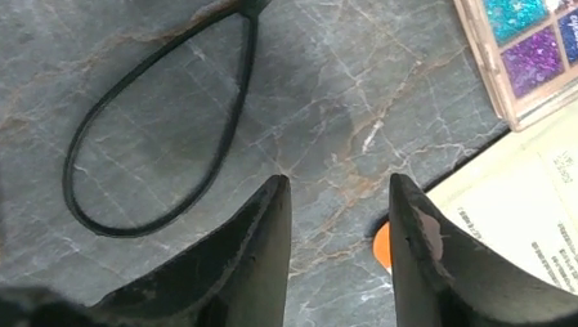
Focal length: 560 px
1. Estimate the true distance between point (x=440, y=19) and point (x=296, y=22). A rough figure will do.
4 centimeters
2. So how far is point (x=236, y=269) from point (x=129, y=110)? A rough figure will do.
7 centimeters
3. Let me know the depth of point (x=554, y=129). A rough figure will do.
17 centimeters
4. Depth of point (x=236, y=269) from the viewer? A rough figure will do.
9 centimeters
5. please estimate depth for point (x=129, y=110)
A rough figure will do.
15 centimeters
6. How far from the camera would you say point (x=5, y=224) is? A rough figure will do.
16 centimeters
